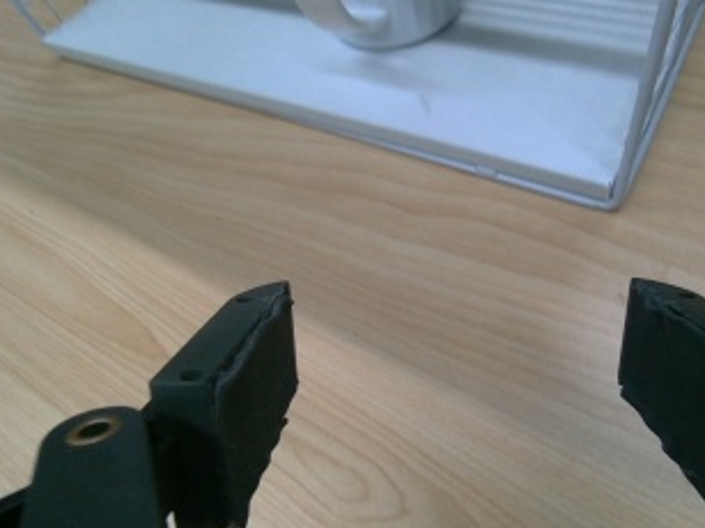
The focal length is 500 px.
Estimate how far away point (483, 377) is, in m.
0.182
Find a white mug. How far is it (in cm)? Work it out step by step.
Position in the image: (375, 24)
Opposite edges: (318, 24), (446, 24)
Apparent size = 446 − 318 = 128 px
Real size ≈ 6.7 cm
Distance from the camera = focal length × real size ÷ apparent size = 500 × 6.7 ÷ 128 = 26.2 cm
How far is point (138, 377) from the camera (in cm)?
20.4
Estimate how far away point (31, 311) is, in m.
0.232
